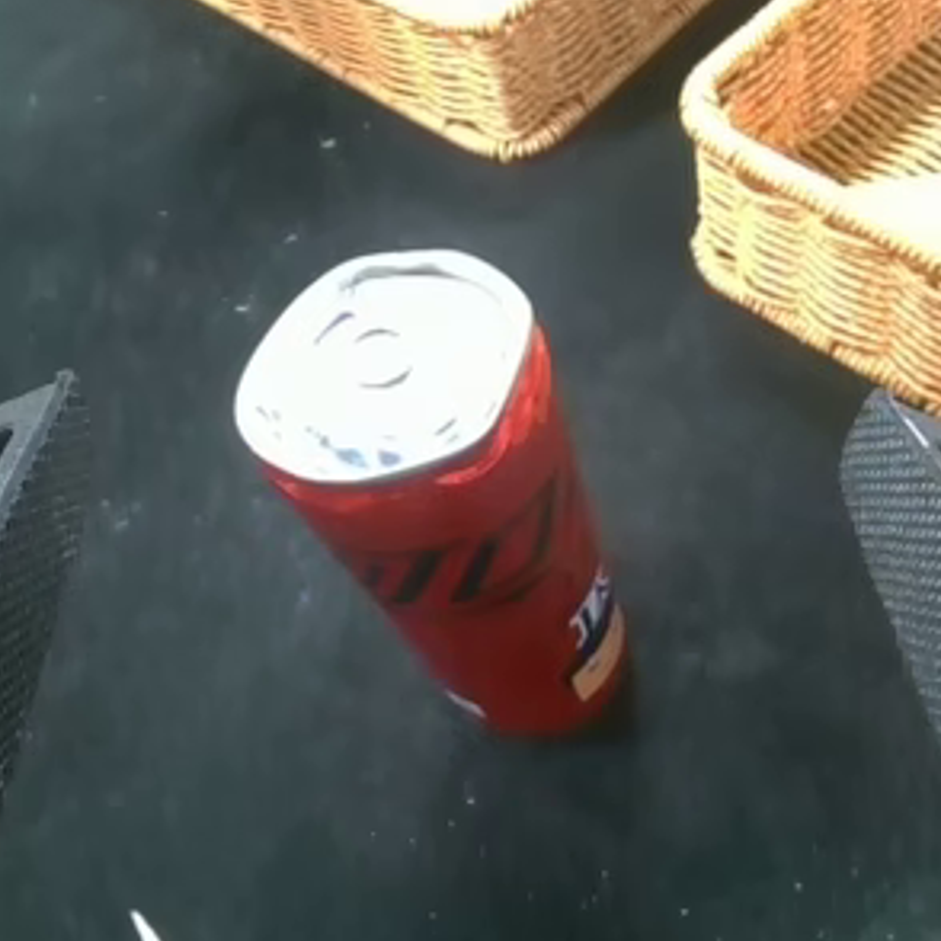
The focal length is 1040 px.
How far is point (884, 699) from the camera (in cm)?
27.3
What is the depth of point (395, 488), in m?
0.184
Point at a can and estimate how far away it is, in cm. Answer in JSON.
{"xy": [449, 494], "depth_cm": 18.7}
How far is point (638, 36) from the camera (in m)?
0.411
